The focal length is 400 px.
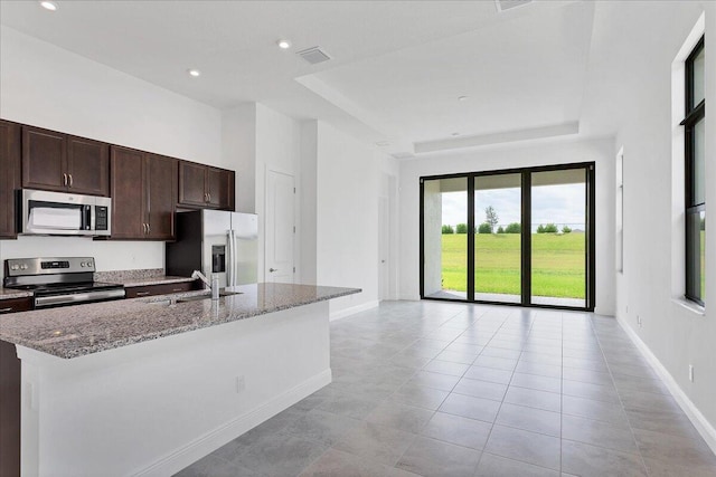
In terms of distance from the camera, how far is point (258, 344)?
9.01ft

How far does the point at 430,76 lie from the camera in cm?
471

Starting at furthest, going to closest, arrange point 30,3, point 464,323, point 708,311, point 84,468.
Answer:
point 464,323 > point 30,3 > point 708,311 > point 84,468

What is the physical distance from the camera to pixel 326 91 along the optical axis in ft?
16.5

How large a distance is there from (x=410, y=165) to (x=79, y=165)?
20.5ft

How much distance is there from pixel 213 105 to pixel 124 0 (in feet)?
7.46

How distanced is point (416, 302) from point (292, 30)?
6.02 m

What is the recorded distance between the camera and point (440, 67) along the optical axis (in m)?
4.47

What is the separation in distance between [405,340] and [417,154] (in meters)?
4.40

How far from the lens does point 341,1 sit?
116 inches

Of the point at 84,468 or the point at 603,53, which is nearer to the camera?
the point at 84,468

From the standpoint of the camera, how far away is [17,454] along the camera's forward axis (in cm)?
169

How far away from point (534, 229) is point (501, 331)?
281 cm

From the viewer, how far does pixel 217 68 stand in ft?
13.5

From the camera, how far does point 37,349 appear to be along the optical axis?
146 centimetres

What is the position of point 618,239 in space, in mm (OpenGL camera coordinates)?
(4245, -18, -6477)

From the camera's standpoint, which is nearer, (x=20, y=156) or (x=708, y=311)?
(x=708, y=311)

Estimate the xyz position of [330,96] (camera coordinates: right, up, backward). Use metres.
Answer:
(-0.35, 1.83, -5.12)

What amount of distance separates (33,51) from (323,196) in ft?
11.8

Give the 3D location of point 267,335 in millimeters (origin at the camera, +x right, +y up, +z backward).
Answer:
(-642, -694, -2830)

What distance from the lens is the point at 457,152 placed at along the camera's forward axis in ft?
26.0

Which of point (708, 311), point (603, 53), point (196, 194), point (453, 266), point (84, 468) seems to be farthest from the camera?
point (453, 266)

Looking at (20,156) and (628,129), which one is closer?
(20,156)
